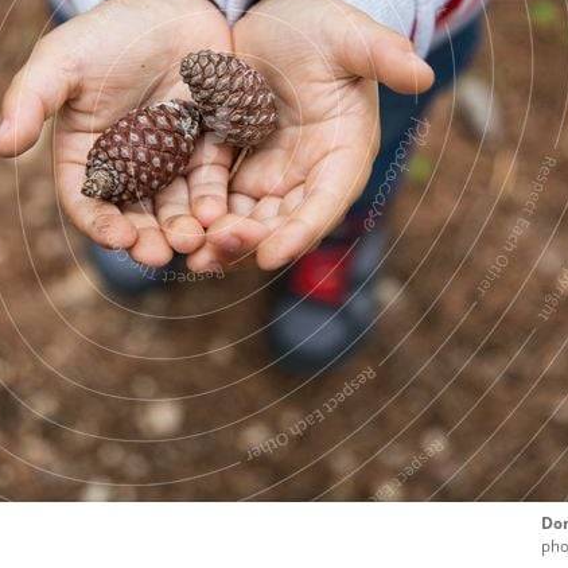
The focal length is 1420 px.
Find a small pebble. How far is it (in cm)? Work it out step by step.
Location: (478, 108)
Endpoints: (463, 78), (493, 140)
Apparent size = √((493 − 463)² + (140 − 78)²) = 69 px
True size ≈ 5.9 cm
Distance = focal length × true size / apparent size = 1420 × 5.9 / 69 = 121.4 cm
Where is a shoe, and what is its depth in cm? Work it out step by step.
Location: (325, 302)
Endpoints: (288, 370), (362, 233)
Apparent size = √((362 − 288)² + (370 − 233)²) = 156 px
True size ≈ 12.6 cm
Distance = focal length × true size / apparent size = 1420 × 12.6 / 156 = 114.7 cm
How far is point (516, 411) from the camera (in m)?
1.08
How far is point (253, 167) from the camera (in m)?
0.89
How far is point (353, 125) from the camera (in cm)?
84.9
